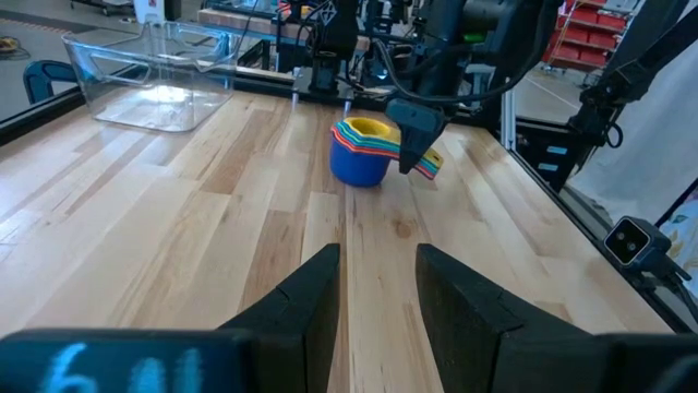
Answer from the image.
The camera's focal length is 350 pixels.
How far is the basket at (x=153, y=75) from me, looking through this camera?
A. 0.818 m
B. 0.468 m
B. 0.468 m
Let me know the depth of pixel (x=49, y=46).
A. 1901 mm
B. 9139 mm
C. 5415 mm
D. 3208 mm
D. 3208 mm
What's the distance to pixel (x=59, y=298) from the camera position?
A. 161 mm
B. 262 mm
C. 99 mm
B. 262 mm
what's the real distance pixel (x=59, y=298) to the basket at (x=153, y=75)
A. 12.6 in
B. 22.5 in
A. 12.6 in
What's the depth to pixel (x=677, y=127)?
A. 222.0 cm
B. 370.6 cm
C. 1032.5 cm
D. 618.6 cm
A. 222.0 cm
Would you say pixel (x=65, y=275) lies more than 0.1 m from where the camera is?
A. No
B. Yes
B. Yes
